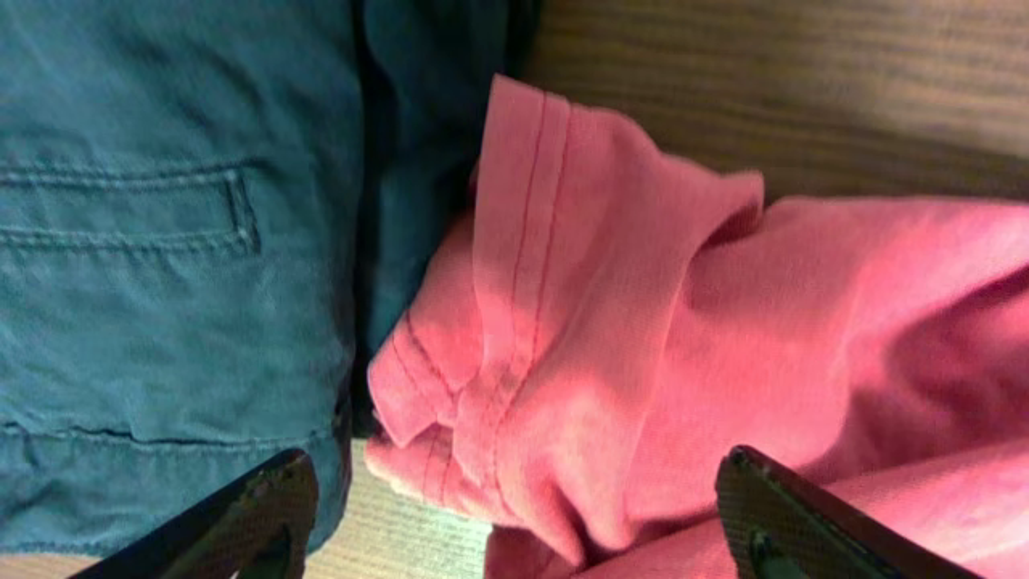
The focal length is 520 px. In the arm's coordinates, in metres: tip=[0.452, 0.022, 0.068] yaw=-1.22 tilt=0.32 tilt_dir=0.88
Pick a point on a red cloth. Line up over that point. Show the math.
Red cloth: pixel (648, 327)
Going straight down, the gripper lands at: (535, 408)
Offset right in the picture ≈ 0.025 m
Offset up in the picture ≈ 0.022 m
Picture right, in the arm's axes = (cos(yaw), sin(yaw)) = (cos(-1.22), sin(-1.22)) = (0.344, -0.939)
Picture up, in the arm's axes = (-sin(yaw), cos(yaw)) = (0.939, 0.344)
Move = offset right * picture right + offset up * picture up = 0.025 * (0.344, -0.939) + 0.022 * (0.939, 0.344) = (0.029, -0.016) m
Target = tip + move = (0.452, 0.022) + (0.029, -0.016) = (0.481, 0.006) m
Length of the move = sqrt(0.029^2 + (-0.016)^2) = 0.033 m
Lined up before moving (within 0.02 m)? 0.033 >= 0.02, so no
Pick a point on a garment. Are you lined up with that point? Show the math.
Garment: pixel (198, 174)
Going straight down, the gripper lands at: (535, 408)
Offset right in the picture ≈ -0.058 m
Offset up in the picture ≈ 0.054 m
Picture right, in the arm's axes = (cos(yaw), sin(yaw)) = (cos(-1.22), sin(-1.22)) = (0.344, -0.939)
Picture up, in the arm's axes = (-sin(yaw), cos(yaw)) = (0.939, 0.344)
Move = offset right * picture right + offset up * picture up = -0.058 * (0.344, -0.939) + 0.054 * (0.939, 0.344) = (0.031, 0.073) m
Target = tip + move = (0.452, 0.022) + (0.031, 0.073) = (0.483, 0.095) m
Length of the move = sqrt(0.031^2 + 0.073^2) = 0.079 m
Lined up (within 0.02 m)? 0.079 >= 0.02, so no
